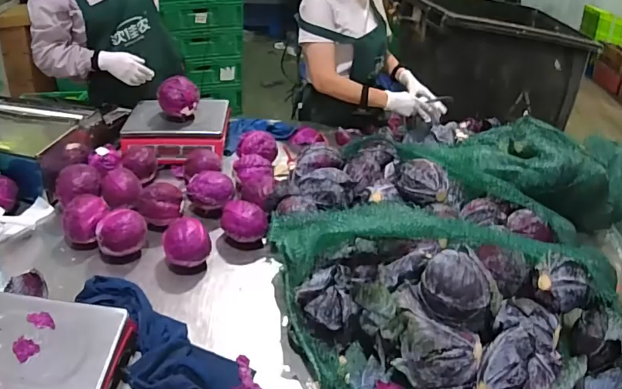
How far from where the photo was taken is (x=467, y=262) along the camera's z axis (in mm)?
775

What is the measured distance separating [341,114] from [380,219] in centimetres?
74.5

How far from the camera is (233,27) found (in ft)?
10.005

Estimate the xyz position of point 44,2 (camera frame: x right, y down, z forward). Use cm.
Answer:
(-76.4, -60.5, 118.6)

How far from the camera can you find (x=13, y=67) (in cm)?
278.2

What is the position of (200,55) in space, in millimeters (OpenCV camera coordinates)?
(-701, -932, 3008)

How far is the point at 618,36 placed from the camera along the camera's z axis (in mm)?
4796

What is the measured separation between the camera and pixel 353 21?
57.68 inches

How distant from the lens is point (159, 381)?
2.376 feet

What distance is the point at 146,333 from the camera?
78.5 centimetres

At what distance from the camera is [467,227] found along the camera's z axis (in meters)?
0.858

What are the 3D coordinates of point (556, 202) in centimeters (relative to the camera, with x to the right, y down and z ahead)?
(64.4, 0.5, 112.2)

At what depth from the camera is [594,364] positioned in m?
0.811
